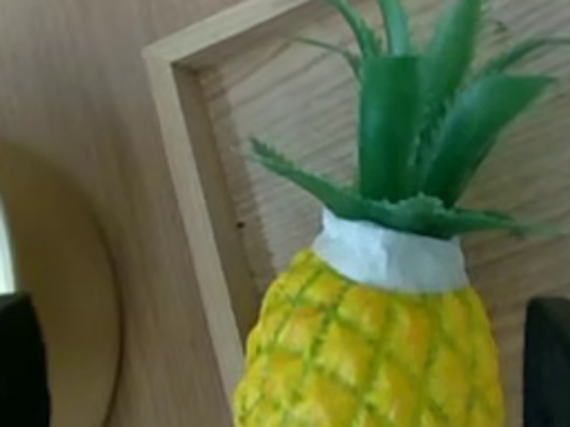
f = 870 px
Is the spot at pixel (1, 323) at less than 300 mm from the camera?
Yep.

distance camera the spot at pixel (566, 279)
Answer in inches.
8.3 in.

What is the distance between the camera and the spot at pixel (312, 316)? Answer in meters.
0.180 m.

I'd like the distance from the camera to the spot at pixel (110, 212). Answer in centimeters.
28.2 cm.

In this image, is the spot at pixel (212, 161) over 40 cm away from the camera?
Nope.

